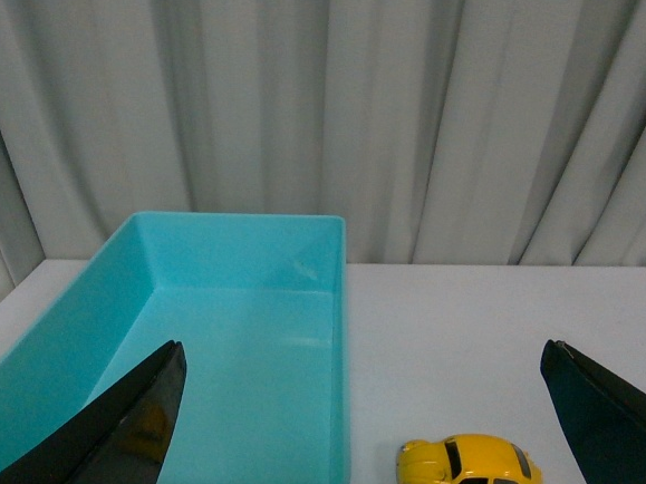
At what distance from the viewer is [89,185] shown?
1.777 feet

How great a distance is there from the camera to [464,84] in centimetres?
46.5

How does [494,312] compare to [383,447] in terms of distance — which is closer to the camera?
[383,447]

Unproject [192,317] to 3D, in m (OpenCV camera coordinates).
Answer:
(-0.148, 0.085, 0.501)

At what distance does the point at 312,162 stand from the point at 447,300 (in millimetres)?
235

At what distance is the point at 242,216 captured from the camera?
0.495 metres

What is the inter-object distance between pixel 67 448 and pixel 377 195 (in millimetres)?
506

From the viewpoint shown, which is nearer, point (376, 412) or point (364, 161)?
point (376, 412)

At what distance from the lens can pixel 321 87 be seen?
1.591ft

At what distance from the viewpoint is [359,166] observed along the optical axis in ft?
1.731

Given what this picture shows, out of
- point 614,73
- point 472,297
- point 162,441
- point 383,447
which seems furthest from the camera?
point 472,297

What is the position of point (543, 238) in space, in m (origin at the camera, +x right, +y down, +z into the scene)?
(0.293, -0.005, 0.591)

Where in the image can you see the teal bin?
(241, 257)

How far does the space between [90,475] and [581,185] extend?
1.961 feet

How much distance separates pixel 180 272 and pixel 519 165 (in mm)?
421

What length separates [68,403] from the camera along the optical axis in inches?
14.41

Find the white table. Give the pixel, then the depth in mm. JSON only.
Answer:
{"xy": [519, 323], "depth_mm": 510}

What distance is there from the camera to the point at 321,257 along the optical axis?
1.701 feet

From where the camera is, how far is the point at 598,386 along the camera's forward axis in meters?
0.083

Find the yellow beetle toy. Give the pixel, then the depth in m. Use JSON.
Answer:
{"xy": [473, 474], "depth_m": 0.303}
